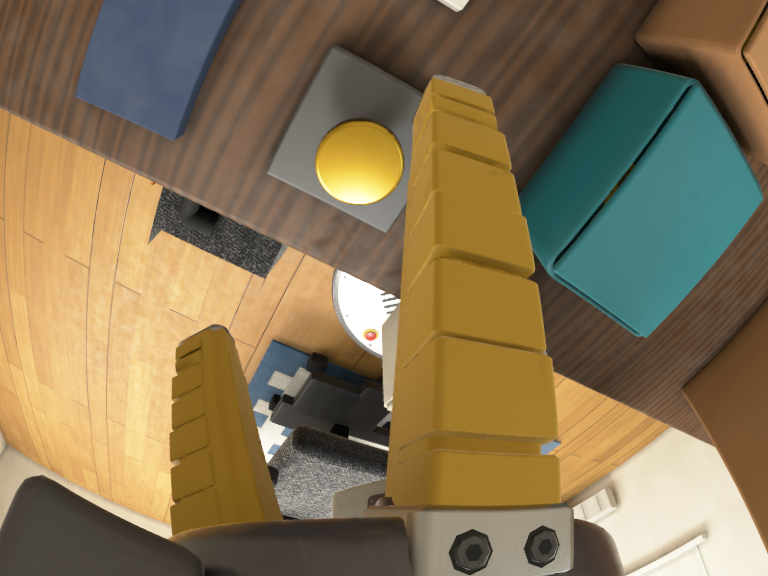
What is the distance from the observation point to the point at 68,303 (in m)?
1.366

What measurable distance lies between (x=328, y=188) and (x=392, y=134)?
66 mm

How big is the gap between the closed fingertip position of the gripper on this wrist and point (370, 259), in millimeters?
305

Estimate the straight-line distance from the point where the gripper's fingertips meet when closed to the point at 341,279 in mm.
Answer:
911

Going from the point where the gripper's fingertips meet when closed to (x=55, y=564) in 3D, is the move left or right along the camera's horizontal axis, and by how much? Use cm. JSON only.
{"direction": "left", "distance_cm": 2.6}

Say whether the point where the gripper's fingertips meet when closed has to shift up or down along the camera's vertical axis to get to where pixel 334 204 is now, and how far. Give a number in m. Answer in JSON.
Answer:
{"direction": "up", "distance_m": 0.087}

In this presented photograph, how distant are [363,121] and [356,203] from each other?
2.62 inches

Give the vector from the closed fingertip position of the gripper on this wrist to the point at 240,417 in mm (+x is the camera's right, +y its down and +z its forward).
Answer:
(-38, 32, -40)

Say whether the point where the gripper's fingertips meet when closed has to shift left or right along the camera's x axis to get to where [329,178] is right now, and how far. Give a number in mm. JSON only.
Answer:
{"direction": "left", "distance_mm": 40}

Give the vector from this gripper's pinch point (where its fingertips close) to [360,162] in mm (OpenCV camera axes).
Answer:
(-16, -101, 149)

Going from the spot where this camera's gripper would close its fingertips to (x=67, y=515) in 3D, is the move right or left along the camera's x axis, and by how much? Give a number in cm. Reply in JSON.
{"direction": "left", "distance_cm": 2.7}

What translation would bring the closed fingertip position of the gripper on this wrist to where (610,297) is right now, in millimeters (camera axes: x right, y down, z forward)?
(213, 4, 184)

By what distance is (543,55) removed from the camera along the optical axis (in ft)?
1.036

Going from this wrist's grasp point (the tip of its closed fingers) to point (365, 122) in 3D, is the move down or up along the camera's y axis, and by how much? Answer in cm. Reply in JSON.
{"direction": "up", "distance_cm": 12.7}

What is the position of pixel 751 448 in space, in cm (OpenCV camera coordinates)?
(63.5, 27.8, 42.7)

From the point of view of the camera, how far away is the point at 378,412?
154.0 cm

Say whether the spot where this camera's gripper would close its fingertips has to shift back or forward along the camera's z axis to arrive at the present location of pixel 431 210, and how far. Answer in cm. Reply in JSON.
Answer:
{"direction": "back", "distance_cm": 8.1}

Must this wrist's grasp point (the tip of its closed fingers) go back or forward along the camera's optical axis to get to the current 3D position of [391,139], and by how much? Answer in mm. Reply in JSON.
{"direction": "forward", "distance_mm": 140}

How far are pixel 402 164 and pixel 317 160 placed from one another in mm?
65

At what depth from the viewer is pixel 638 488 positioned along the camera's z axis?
2.074 m
